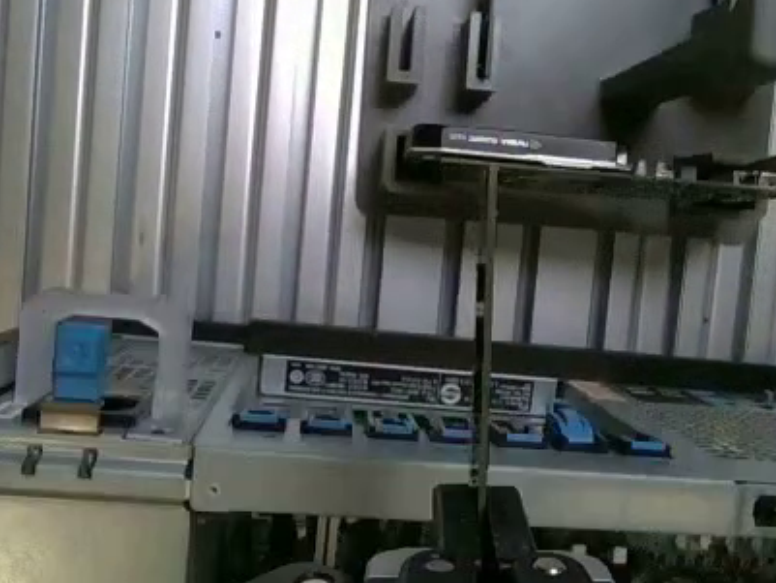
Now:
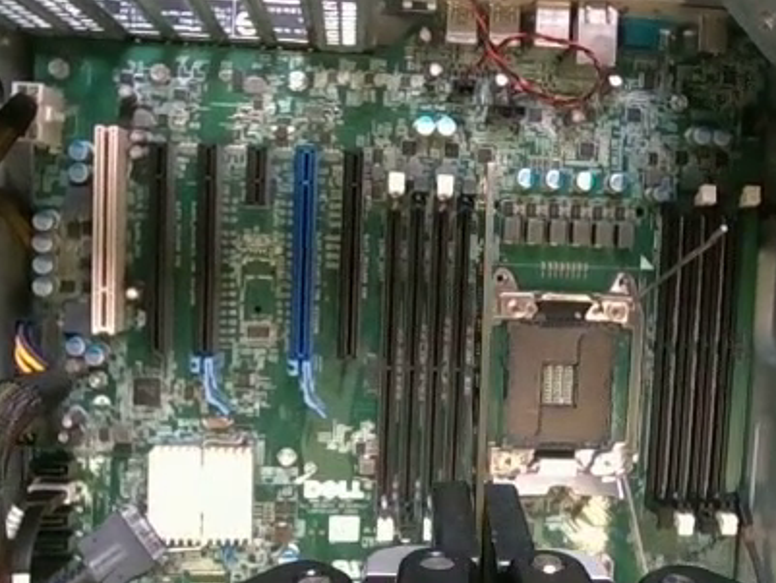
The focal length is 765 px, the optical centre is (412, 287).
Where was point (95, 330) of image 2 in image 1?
out of view
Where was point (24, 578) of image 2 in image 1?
out of view
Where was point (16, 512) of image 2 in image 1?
out of view
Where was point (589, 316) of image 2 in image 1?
out of view
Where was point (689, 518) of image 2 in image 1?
out of view
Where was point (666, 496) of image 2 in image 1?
out of view
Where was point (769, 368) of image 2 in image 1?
out of view
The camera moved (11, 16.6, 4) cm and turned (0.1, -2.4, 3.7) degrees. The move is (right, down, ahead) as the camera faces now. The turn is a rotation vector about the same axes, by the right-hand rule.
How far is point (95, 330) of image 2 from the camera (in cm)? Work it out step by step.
In image 1: out of view, so can't triangulate
Depth by eye ≈ 31.8 cm
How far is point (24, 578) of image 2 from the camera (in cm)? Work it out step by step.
In image 1: out of view, so can't triangulate
Depth by eye ≈ 29.0 cm
